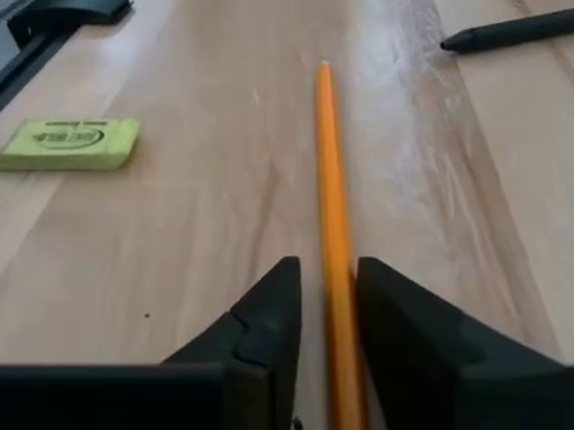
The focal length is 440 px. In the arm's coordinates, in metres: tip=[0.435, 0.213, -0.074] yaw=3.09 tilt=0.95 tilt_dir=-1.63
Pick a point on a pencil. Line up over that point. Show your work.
Pencil: pixel (332, 226)
Where the gripper would land: (326, 275)
Offset right in the image ≈ 0.002 m
Offset up in the image ≈ 0.015 m
Image right, in the arm's axes = (cos(yaw), sin(yaw)) = (cos(3.09), sin(3.09)) = (-0.999, 0.052)
Image up, in the arm's axes = (-sin(yaw), cos(yaw)) = (-0.052, -0.999)
Move = offset right × image right + offset up × image up = 0.002 × (-0.999, 0.052) + 0.015 × (-0.052, -0.999) = (-0.003, -0.015) m
New position = tip + move = (0.435, 0.213) + (-0.003, -0.015) = (0.432, 0.198) m
Distance to move = √((-0.003)² + (-0.015)²) = 0.015 m
Lined up before moving (within 0.02 m)? 0.015 < 0.02, so yes
